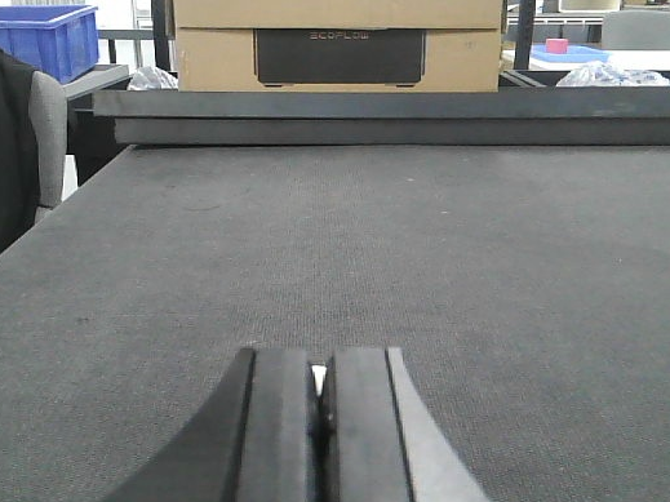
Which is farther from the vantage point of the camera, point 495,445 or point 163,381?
point 163,381

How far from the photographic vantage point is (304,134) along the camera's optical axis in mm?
902

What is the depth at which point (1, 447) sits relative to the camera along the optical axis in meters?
0.340

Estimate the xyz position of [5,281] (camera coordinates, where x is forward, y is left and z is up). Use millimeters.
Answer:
(523, 272, -26)

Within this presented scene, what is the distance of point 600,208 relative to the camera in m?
0.686

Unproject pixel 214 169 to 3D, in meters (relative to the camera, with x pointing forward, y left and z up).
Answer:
(0.825, 0.157, 0.106)

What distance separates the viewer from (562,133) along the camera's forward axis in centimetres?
91.5

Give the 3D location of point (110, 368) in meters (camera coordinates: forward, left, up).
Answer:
(0.408, 0.143, -0.075)

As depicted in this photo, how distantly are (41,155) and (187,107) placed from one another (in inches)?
12.75

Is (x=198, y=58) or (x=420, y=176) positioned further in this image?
(x=198, y=58)

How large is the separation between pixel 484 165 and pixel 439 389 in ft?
1.626

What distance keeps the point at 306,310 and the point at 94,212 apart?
32.4cm

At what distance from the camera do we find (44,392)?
38.4cm

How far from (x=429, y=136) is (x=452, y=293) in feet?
1.475

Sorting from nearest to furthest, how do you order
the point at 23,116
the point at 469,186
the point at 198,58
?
the point at 469,186 → the point at 198,58 → the point at 23,116

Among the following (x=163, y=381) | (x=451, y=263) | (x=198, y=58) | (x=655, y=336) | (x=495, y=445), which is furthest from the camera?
(x=198, y=58)

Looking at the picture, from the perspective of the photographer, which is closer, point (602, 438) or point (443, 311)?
point (602, 438)

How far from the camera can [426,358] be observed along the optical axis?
42.3cm

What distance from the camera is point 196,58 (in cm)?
88.3

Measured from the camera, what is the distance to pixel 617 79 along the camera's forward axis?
1.208 meters

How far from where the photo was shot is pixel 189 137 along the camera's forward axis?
2.941ft

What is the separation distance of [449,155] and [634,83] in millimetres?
612

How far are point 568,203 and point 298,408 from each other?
0.665 metres
